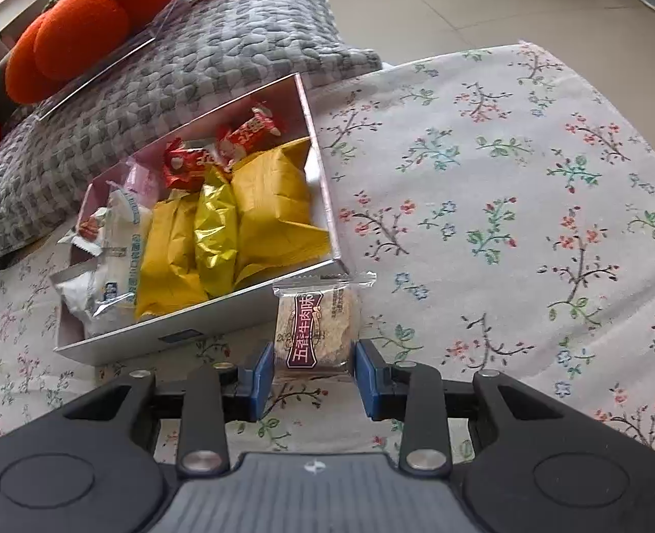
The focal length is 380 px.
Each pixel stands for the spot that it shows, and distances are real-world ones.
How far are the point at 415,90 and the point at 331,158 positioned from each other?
0.106 meters

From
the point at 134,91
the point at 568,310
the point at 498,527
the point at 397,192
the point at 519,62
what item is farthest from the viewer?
the point at 134,91

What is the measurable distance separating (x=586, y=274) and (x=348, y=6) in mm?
1253

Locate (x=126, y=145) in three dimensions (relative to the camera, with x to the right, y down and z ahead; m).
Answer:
(-0.215, -0.130, 0.354)

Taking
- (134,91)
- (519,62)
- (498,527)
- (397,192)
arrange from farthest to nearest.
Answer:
1. (134,91)
2. (519,62)
3. (397,192)
4. (498,527)

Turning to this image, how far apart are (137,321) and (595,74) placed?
1.007m

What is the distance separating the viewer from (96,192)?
1.131 ft

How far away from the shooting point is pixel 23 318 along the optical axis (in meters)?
0.349

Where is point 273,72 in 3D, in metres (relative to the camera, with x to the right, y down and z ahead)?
(-0.049, -0.182, 0.321)

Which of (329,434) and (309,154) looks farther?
(309,154)

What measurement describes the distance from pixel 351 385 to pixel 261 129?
0.207 meters

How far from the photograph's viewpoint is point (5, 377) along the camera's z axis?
12.53 inches

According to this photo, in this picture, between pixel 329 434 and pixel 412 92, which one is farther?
pixel 412 92

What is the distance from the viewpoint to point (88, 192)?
0.335 metres

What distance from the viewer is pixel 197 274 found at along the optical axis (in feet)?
0.803

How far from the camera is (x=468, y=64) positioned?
0.307 meters

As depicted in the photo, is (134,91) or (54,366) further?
(134,91)

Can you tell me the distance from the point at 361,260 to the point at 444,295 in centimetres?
5.9

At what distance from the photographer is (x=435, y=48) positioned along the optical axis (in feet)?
2.724

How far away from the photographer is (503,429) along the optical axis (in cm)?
6.3

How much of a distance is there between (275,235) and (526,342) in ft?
0.525

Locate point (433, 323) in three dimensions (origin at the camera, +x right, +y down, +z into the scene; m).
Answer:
(0.062, 0.033, 0.215)

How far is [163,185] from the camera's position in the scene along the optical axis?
0.339 metres
